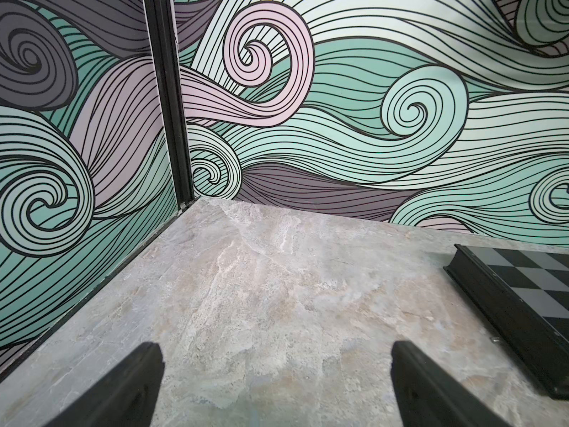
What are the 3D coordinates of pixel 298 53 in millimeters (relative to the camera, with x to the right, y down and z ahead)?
(24, -262, 426)

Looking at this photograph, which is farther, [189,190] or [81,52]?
[189,190]

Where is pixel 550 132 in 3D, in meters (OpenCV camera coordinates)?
(0.434, -0.124, 0.411)

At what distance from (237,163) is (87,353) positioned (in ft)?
1.289

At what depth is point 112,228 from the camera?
0.347m

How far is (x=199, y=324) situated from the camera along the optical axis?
276mm

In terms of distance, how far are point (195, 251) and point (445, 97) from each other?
0.488 metres

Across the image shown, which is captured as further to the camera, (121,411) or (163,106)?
(163,106)

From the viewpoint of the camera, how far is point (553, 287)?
28.8 cm

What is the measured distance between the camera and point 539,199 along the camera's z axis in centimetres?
45.0

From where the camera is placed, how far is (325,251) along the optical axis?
0.416 metres

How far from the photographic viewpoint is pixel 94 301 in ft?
0.997

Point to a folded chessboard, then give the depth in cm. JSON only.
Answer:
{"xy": [548, 295], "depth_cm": 27.6}

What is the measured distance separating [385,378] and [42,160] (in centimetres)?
41.4

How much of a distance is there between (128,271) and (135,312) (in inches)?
3.51

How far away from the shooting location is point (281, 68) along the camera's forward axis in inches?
17.32

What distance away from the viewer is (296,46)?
422 mm

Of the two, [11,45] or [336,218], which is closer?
[11,45]
